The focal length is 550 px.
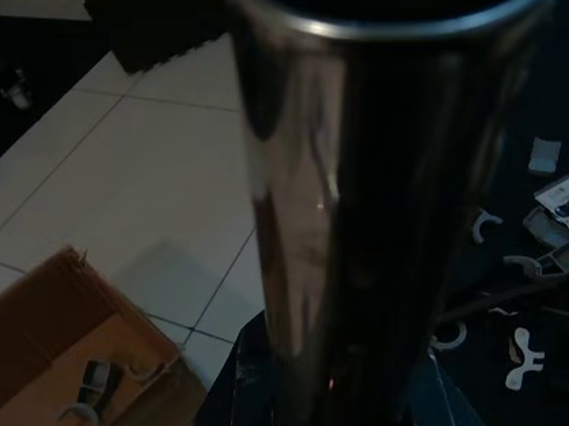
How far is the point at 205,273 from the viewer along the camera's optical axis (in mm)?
854

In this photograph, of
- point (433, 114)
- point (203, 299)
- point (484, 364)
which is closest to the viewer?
point (433, 114)

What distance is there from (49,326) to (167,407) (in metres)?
0.262

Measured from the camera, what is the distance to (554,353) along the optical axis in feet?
2.116

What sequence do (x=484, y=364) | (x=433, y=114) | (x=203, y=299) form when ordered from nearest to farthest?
(x=433, y=114), (x=484, y=364), (x=203, y=299)

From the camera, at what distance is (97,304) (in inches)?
31.28

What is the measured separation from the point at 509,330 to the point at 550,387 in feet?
0.284

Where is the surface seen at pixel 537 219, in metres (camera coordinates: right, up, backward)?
(0.367, -0.010, -0.776)

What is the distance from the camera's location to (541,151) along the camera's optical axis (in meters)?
0.869

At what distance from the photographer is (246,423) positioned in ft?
0.216

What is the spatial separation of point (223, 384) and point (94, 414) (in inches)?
27.55

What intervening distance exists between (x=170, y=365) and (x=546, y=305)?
486 millimetres

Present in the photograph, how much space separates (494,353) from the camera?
666mm

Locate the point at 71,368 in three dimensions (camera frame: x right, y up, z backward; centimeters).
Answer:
(-31.3, -23.0, -77.2)

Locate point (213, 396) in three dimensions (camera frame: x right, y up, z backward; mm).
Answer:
(-10, -26, -74)

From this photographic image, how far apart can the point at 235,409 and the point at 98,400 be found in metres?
0.717

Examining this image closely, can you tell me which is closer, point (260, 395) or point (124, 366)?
point (260, 395)

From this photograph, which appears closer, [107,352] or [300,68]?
[300,68]

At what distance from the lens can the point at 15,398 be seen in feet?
2.484

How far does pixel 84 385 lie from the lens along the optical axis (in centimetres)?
71.4

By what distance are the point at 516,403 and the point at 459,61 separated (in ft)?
2.202

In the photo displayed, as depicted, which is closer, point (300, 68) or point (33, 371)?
point (300, 68)

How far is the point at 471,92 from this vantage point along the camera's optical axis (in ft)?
0.174
